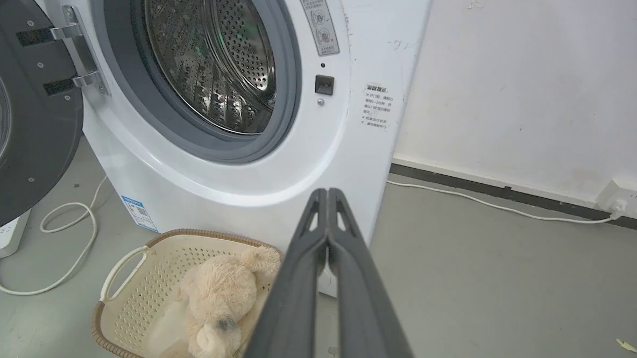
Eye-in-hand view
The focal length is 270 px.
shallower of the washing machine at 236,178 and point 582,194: the washing machine at 236,178
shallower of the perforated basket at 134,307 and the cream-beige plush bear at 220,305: the cream-beige plush bear
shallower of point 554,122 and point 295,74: point 295,74
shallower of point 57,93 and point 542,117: point 57,93
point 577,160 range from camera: 71.8 cm
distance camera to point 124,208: 78.5 cm
